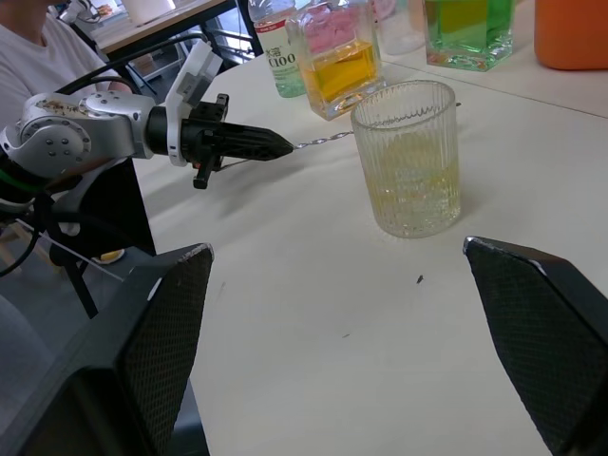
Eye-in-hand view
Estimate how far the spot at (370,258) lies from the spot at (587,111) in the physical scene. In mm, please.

~248mm

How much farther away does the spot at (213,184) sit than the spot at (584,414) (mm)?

~370mm

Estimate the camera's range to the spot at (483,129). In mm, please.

~357mm

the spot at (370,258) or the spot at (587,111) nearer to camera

the spot at (370,258)

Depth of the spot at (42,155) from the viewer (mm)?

~346mm

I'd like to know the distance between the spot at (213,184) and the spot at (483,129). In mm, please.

~293mm

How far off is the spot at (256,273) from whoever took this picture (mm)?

~305mm

